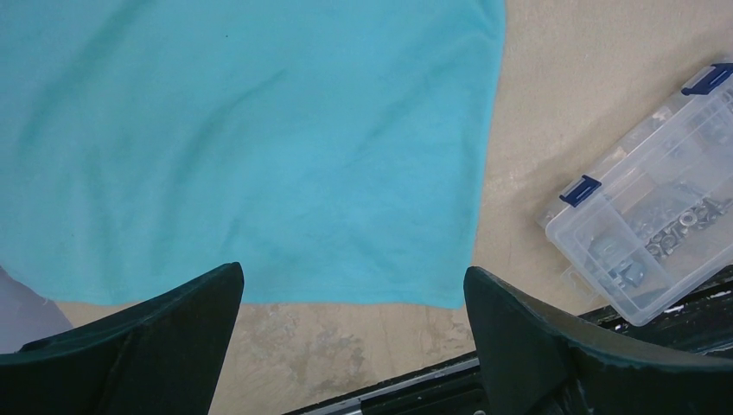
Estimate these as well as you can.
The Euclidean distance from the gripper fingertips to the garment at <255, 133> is 20 centimeters.
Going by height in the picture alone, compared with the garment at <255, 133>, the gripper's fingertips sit lower.
